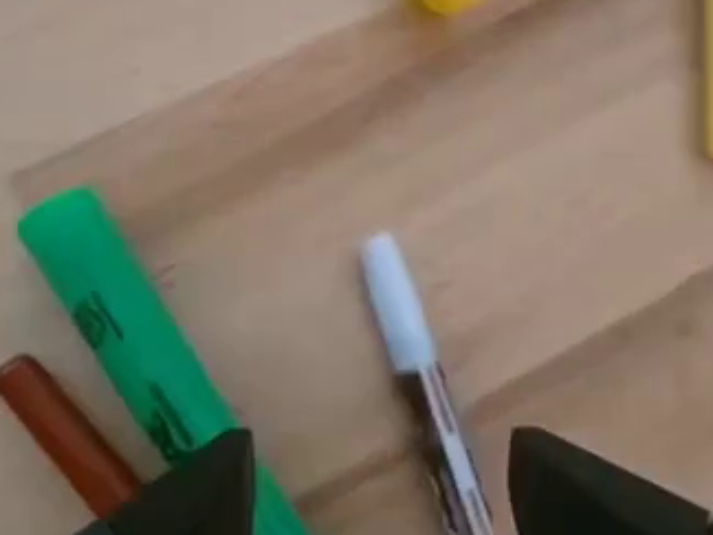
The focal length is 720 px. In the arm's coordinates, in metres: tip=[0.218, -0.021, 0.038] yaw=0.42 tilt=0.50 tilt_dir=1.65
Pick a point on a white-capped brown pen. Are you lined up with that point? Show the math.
White-capped brown pen: pixel (443, 434)
Where the gripper would land: (328, 454)
Gap right in the image ~ 0.024 m
Gap up in the image ~ 0.005 m
Image right, in the arm's axes = (cos(yaw), sin(yaw)) = (cos(0.42), sin(0.42)) = (0.913, 0.408)
Image up, in the arm's axes = (-sin(yaw), cos(yaw)) = (-0.408, 0.913)
Move = gap right * image right + gap up * image up = 0.024 * (0.913, 0.408) + 0.005 * (-0.408, 0.913) = (0.020, 0.014) m
New position = tip + move = (0.218, -0.021) + (0.020, 0.014) = (0.238, -0.007) m
Length of the move = sqrt(0.020**2 + 0.014**2) = 0.024 m
Lined up (within 0.02 m)? 0.024 >= 0.02, so no
